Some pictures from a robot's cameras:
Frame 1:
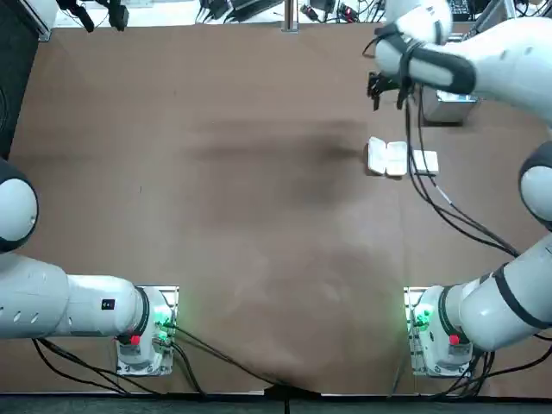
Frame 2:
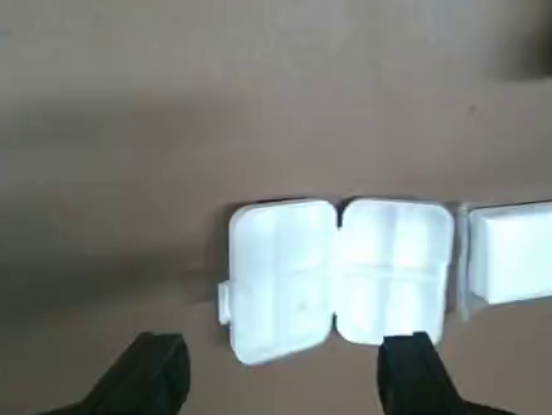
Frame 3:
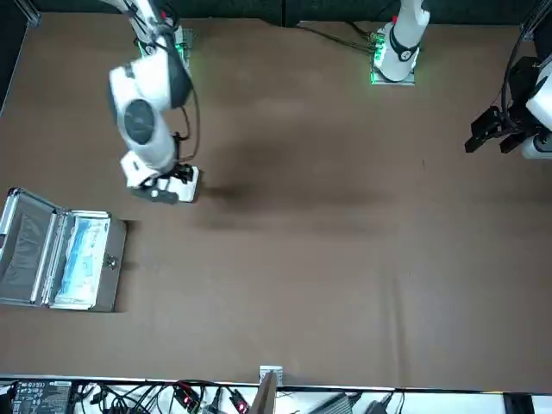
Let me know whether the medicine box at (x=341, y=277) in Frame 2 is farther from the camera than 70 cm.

nope

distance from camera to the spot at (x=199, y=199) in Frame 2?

about 32.6 cm

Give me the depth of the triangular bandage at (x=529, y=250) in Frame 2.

about 34.6 cm

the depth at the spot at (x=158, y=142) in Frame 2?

about 31.3 cm

